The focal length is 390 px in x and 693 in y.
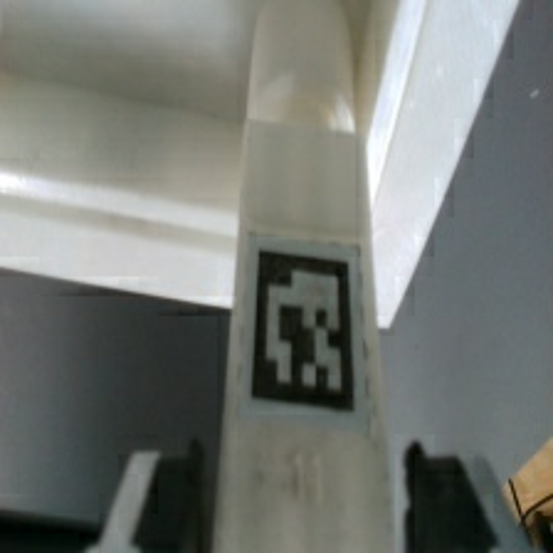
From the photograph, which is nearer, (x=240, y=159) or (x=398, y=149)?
(x=398, y=149)

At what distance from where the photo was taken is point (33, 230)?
0.14m

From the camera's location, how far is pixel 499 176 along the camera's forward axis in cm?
15.9

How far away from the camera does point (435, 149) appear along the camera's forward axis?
116mm

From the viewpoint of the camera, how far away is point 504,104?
142mm

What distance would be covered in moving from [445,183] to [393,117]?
2.4 cm

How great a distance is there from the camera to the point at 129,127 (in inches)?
5.57

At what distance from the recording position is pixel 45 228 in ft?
0.46

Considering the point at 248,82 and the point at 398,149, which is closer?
the point at 398,149

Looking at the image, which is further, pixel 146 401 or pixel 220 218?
pixel 146 401

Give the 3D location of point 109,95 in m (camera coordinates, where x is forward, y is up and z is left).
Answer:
(0.145, 0.037, 0.063)

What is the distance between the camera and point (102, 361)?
0.24 m

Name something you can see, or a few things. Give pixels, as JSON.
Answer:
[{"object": "tagged white leg", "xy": [302, 223]}]

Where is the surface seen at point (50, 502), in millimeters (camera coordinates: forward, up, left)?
(373, -123, 219)

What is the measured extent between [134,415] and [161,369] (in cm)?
4.9

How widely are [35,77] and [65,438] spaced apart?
0.673 feet

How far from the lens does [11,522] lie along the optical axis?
0.41 metres

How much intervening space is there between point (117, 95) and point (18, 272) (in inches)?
3.98
